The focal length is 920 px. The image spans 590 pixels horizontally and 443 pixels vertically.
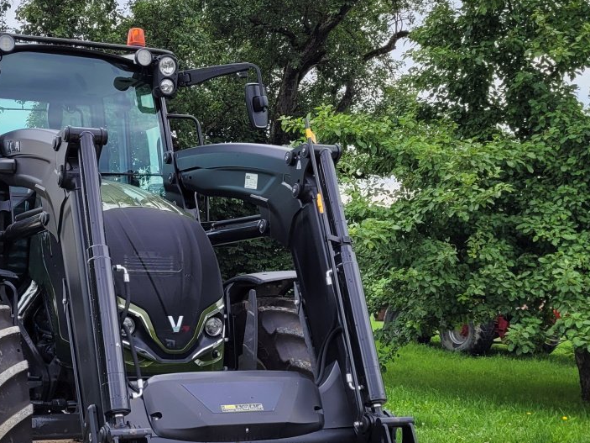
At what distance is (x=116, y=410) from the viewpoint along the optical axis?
3.54 m

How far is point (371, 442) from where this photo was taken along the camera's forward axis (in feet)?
13.0

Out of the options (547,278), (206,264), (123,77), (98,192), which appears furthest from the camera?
(547,278)

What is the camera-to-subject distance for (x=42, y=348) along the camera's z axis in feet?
16.1

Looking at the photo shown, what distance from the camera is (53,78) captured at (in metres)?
5.69

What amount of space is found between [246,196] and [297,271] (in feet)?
2.03

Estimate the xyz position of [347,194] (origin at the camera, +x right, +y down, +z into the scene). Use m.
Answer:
(0.58, -0.30, 10.94)

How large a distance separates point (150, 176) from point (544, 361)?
1203 cm

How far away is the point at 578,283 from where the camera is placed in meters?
9.33

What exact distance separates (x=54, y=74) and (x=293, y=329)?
219 centimetres

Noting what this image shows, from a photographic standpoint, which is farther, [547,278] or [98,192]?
[547,278]

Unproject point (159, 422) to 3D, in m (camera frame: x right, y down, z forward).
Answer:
(-0.56, 0.83, 3.73)

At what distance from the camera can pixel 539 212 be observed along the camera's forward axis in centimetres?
1013

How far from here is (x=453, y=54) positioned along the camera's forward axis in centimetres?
1089

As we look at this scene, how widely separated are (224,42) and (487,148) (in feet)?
30.2

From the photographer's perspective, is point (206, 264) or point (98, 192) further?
point (206, 264)

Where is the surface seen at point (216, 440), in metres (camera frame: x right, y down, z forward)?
(-0.32, 0.91, 3.78)

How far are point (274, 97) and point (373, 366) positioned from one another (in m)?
16.2

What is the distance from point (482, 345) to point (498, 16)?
334 inches

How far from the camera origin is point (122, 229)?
4552 mm

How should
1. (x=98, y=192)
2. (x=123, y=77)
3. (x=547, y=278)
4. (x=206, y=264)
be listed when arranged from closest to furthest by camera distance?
1. (x=98, y=192)
2. (x=206, y=264)
3. (x=123, y=77)
4. (x=547, y=278)

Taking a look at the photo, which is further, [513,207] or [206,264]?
[513,207]

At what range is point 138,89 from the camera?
19.4 feet
